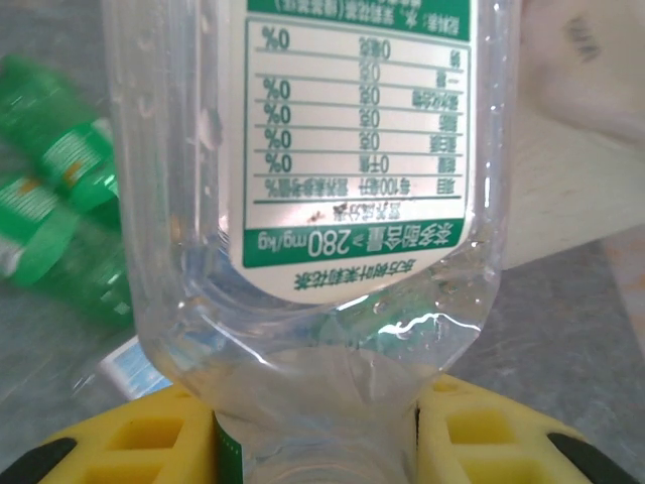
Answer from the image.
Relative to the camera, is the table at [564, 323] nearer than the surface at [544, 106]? no
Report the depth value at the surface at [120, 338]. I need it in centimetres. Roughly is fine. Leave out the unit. 28
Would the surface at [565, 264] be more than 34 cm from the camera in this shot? yes
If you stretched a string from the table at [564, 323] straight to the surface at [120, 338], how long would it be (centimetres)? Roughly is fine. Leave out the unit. 58
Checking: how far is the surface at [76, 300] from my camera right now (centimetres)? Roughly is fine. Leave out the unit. 23
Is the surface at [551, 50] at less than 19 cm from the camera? no
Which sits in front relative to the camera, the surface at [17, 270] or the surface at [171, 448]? surface at [171, 448]
